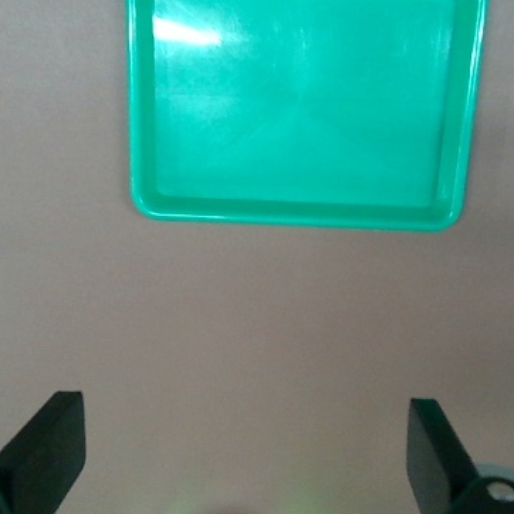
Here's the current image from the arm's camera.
Operator: How far forward is the green tray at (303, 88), measured from the fingertips along where the gripper points? Answer in mm.
Robot: roughly 405mm
Operator: how far left right up down to get on the green tray
Answer in mm.
Robot: 31mm right / 161mm up
